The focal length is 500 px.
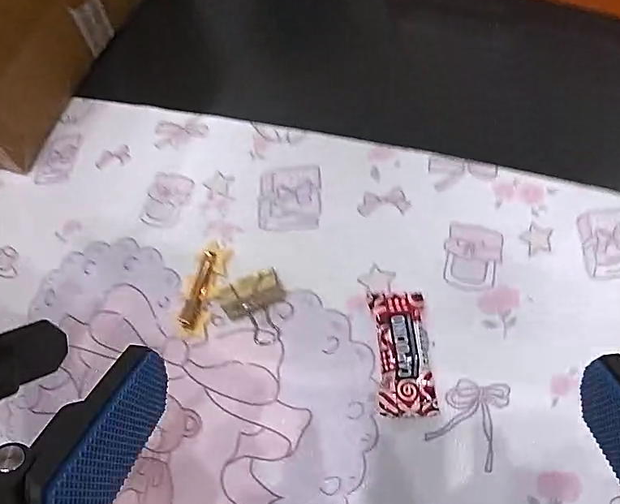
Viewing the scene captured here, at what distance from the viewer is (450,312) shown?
24.5cm

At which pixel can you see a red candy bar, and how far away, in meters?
(404, 354), 0.231 meters

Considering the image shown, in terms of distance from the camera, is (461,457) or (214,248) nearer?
(461,457)

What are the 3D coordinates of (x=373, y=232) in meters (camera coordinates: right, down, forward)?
(0.035, -0.011, 0.271)

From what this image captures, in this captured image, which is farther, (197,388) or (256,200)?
(256,200)

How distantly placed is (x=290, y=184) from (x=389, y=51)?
0.124 m

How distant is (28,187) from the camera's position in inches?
13.19

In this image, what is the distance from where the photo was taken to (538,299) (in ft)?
0.782

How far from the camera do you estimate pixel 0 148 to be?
31.1 centimetres

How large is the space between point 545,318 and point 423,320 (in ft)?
0.209

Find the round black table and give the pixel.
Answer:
(450, 54)

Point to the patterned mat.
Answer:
(613, 315)

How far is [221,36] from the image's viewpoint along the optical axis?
0.364 m

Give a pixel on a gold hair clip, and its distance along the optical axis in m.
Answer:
(199, 295), 0.273 m

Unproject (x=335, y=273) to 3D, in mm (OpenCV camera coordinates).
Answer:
(13, 12, 265)

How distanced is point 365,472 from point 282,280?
0.109 meters

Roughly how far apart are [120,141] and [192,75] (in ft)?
0.237

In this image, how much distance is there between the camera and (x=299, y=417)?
0.776 ft

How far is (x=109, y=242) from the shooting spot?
11.79 inches

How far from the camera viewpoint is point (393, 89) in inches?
12.24

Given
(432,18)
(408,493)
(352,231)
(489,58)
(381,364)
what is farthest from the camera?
(432,18)

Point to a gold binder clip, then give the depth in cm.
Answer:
[252, 303], 26.0 cm
